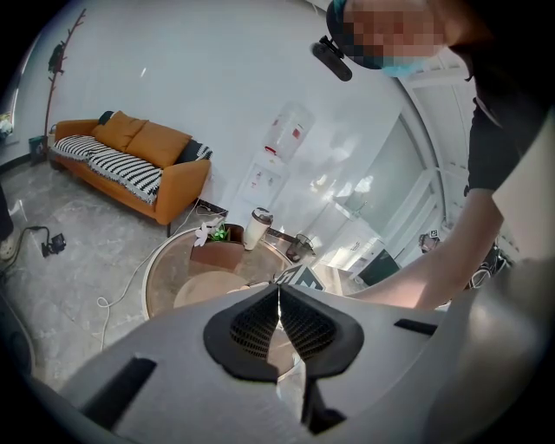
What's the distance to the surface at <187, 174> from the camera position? 81.5 cm
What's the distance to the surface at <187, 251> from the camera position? 41.9 cm
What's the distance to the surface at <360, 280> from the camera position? 183.8 cm
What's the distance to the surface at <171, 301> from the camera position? 27.4 cm
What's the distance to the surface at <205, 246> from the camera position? 36.6 cm
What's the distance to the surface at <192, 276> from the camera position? 36.9 cm
